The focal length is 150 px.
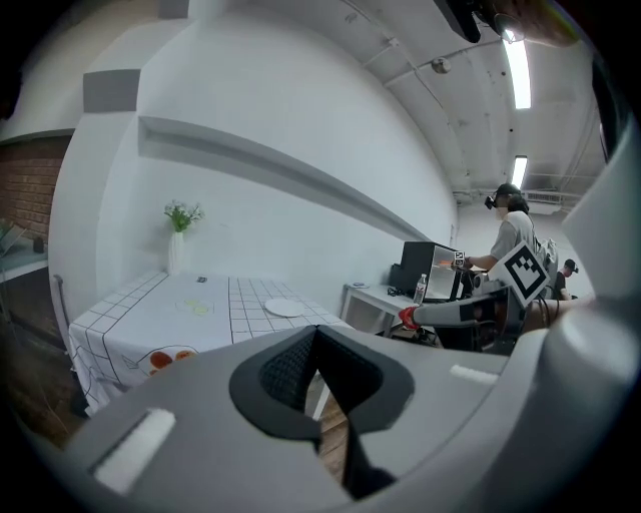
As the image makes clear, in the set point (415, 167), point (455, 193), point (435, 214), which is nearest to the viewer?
point (415, 167)

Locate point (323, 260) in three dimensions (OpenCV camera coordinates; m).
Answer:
(0.020, 0.041, 1.048)

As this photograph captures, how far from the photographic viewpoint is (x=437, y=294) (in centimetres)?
96.3

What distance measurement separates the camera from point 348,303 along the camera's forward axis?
117.2 centimetres

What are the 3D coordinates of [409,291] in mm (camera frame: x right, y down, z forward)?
(697, 290, 1066)

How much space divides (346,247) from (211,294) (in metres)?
0.914

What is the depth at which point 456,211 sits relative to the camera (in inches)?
117.75

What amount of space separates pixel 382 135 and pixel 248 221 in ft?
4.363

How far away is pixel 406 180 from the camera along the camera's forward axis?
135.1 cm

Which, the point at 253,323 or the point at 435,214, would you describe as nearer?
the point at 253,323

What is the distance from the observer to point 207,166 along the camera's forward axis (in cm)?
59.1

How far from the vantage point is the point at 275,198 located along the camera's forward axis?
81.5 cm

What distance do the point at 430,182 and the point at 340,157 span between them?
177.4cm

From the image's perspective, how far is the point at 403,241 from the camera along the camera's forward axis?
5.271 feet

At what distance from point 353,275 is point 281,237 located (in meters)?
0.669

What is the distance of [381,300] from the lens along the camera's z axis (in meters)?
0.935

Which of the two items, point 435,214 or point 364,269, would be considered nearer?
point 364,269

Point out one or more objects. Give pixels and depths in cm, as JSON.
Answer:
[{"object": "plate", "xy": [284, 309], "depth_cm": 53.2}]
